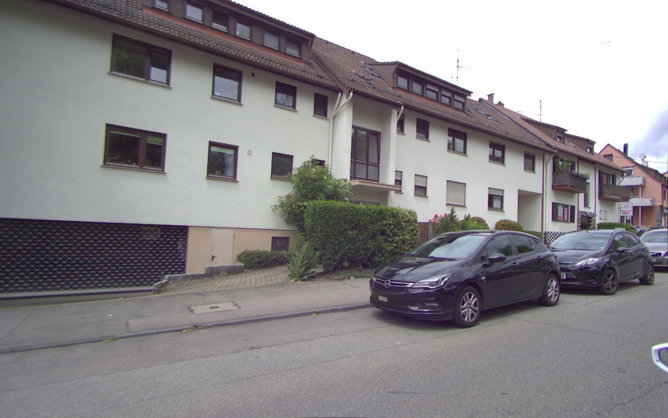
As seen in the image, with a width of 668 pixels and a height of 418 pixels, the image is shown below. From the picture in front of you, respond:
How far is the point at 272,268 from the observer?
1097cm

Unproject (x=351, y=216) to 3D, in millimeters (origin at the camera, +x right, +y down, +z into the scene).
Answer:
(406, 130, 9529)

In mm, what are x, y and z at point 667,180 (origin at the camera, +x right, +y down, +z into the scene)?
(54999, -4967, 56933)

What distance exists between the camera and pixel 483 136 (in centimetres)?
2009

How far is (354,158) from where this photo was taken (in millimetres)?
15065

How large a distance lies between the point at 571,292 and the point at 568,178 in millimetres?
20374

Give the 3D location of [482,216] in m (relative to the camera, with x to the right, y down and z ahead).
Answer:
(7.86, 0.27, 18.44)

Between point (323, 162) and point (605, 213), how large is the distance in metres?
28.8

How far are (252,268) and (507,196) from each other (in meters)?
17.1

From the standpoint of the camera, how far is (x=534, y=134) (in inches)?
955

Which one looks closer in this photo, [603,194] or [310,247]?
[310,247]

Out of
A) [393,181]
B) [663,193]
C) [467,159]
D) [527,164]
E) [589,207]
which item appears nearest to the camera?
[393,181]

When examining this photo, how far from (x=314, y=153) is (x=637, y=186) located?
54982mm

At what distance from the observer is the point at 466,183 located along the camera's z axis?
62.9 feet

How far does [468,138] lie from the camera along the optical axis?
19.3 metres

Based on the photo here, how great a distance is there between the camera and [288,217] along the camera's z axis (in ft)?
44.8

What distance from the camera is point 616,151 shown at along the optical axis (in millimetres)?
50330

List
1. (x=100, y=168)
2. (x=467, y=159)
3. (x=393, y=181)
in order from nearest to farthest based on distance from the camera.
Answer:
(x=100, y=168) < (x=393, y=181) < (x=467, y=159)

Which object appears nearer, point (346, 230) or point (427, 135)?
point (346, 230)

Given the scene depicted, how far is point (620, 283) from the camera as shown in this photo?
335 inches

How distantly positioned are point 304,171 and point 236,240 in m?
3.50

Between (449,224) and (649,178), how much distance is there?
174 feet

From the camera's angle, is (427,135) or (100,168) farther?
(427,135)
